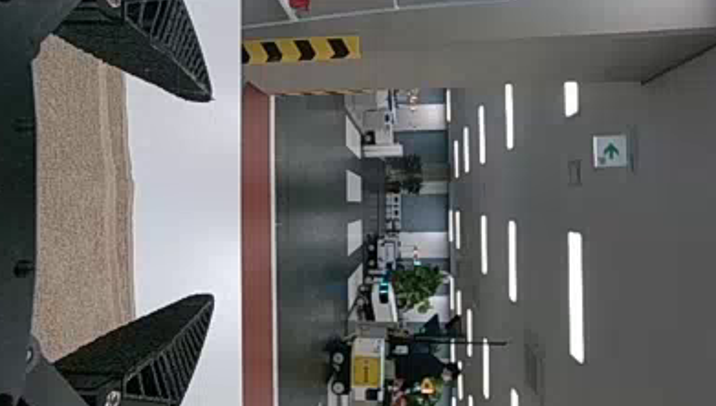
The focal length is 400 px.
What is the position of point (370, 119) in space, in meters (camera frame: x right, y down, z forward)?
(0.290, -1.840, 8.746)

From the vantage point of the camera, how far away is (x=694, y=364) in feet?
7.49

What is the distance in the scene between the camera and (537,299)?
16.851 feet

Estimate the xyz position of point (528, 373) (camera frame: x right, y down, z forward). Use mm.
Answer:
(2414, 2425, 5572)

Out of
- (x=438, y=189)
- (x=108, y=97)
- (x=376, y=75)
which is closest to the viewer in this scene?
(x=108, y=97)

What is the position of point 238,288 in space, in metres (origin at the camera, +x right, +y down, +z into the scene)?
(-0.176, 0.126, 0.597)

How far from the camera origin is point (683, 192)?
2324 millimetres

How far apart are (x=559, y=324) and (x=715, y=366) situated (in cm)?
235.1

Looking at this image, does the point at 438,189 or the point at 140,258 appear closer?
the point at 140,258

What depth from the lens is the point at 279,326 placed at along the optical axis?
3.40m

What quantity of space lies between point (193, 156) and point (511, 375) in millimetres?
7145

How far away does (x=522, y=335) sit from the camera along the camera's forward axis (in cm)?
586.4

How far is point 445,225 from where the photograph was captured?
10293 mm

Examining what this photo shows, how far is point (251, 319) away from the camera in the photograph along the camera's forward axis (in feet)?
9.56

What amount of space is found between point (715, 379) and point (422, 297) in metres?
6.91

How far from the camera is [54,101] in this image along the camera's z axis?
28.5cm

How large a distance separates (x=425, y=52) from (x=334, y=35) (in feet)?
1.68

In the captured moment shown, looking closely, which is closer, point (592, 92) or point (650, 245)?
point (650, 245)

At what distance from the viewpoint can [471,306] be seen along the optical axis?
9304 millimetres

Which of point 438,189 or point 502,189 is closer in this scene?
point 502,189

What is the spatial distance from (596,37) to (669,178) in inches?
44.63

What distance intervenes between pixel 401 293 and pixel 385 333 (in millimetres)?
2342

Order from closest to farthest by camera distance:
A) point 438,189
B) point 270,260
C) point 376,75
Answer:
point 376,75 → point 270,260 → point 438,189
